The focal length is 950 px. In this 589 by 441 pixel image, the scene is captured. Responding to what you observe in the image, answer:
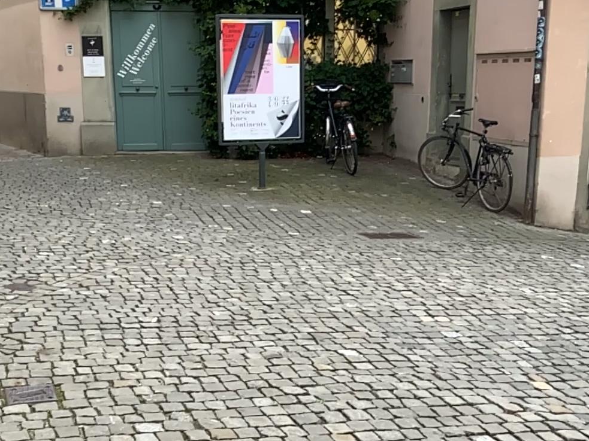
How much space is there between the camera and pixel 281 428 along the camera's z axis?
12.3 feet

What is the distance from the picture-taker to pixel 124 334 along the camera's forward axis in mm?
4919

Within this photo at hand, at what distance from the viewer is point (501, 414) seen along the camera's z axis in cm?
414

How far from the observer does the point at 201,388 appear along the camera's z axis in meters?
4.18

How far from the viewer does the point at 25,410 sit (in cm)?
375
